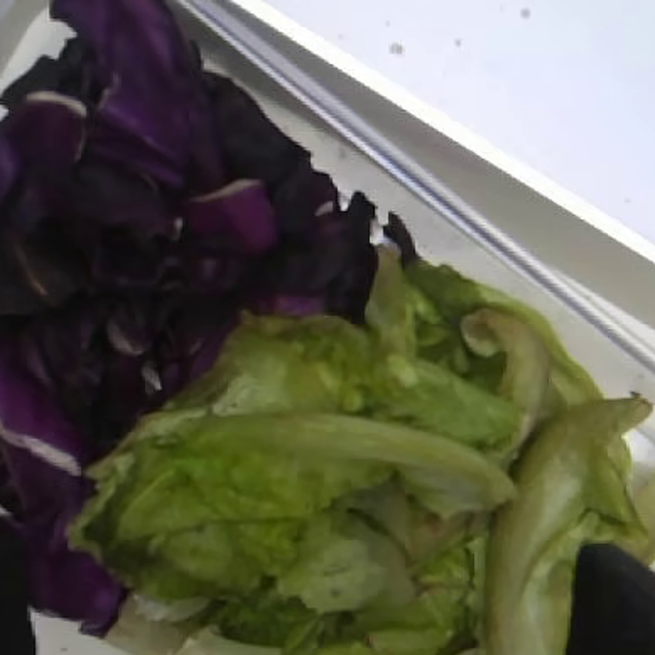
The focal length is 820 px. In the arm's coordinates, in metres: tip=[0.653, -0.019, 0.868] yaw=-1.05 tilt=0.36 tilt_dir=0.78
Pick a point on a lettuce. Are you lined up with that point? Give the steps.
Lettuce: pixel (365, 524)
Going straight down, the gripper lands at: (324, 524)
Gap right in the picture: about 0.009 m
Gap up in the picture: about -0.001 m
Picture right, in the arm's axes = (cos(yaw), sin(yaw)) = (cos(-1.05), sin(-1.05)) = (0.498, -0.867)
Picture up, in the arm's axes = (-sin(yaw), cos(yaw)) = (0.867, 0.498)
Move = gap right * picture right + gap up * picture up = 0.009 * (0.498, -0.867) + (-0.001) * (0.867, 0.498) = (0.004, -0.008) m
New position = tip + move = (0.653, -0.019) + (0.004, -0.008) = (0.657, -0.027) m
Length of the move = sqrt(0.004^2 + (-0.008)^2) = 0.009 m
Lined up (within 0.02 m)? 0.009 < 0.02, so yes
